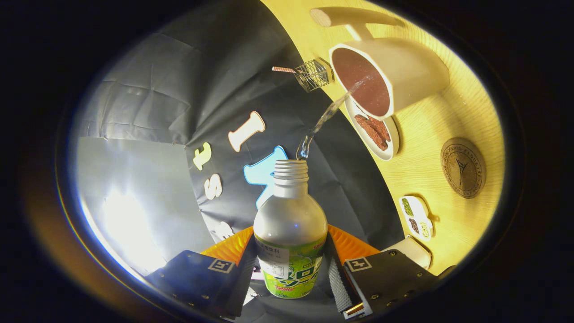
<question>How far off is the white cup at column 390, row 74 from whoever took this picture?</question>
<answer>4.7 centimeters</answer>
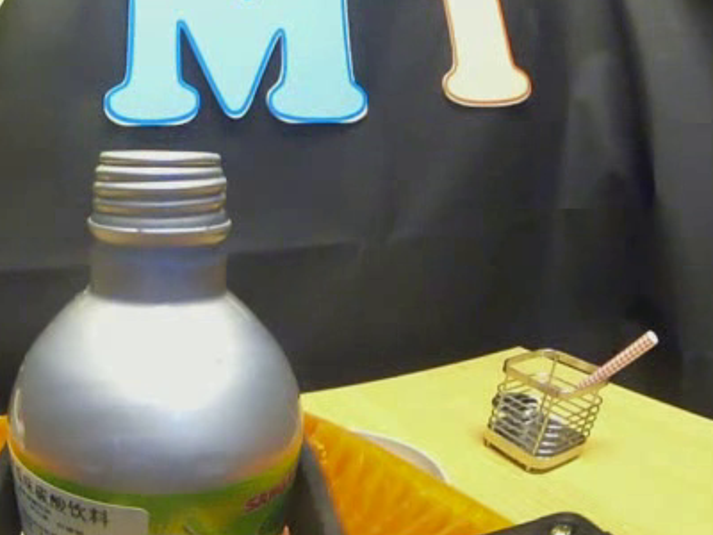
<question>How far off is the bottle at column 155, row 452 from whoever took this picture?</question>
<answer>9.2 centimeters</answer>
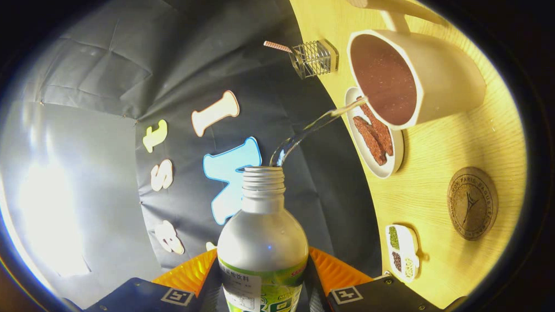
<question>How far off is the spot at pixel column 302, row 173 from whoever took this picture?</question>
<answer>61.1 centimeters</answer>
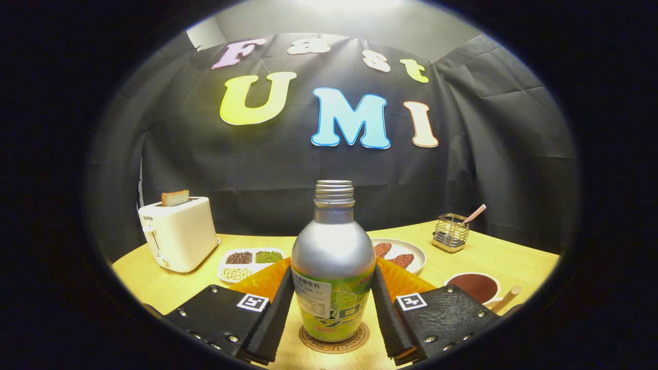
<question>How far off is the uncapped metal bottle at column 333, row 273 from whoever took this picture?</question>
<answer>9.0 centimeters</answer>
